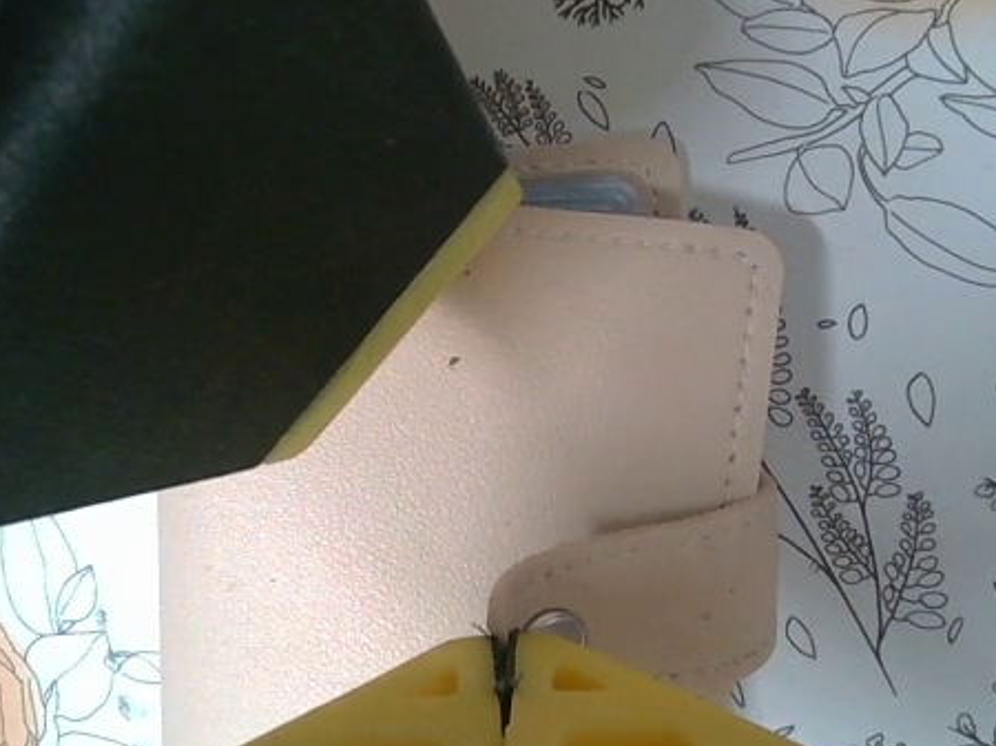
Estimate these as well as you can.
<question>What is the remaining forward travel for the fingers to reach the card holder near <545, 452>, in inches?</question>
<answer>0.9 in from the fingertips.</answer>
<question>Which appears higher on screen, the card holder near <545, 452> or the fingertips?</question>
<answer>The card holder near <545, 452> is higher in the picture.</answer>
